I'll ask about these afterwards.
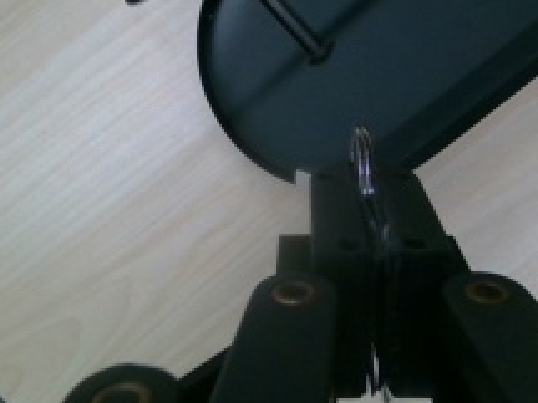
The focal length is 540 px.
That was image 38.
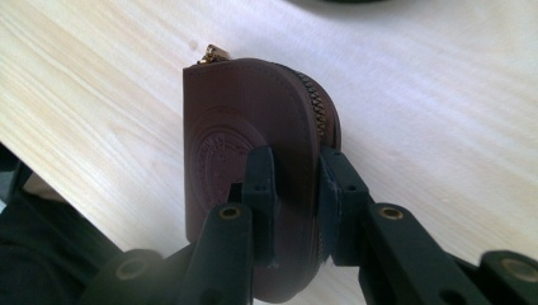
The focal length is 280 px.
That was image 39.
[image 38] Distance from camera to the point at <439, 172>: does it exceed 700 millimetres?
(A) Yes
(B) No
B
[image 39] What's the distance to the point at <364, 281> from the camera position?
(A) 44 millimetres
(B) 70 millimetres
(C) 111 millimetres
B
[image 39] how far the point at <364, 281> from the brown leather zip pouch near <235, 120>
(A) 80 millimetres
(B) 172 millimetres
A
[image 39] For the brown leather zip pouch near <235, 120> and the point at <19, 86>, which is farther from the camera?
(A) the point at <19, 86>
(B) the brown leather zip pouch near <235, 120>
A
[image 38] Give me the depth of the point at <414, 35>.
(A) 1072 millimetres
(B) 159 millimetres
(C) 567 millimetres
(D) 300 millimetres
D
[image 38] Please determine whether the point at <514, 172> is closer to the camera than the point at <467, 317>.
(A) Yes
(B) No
B
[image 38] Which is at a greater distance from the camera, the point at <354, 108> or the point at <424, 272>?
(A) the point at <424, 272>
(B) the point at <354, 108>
B
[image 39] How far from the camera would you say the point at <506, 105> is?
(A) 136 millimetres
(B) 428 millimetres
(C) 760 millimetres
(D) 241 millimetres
A
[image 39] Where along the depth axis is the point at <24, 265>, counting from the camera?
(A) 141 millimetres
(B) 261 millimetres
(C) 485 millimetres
B
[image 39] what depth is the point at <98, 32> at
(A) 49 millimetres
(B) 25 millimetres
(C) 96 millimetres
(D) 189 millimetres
D
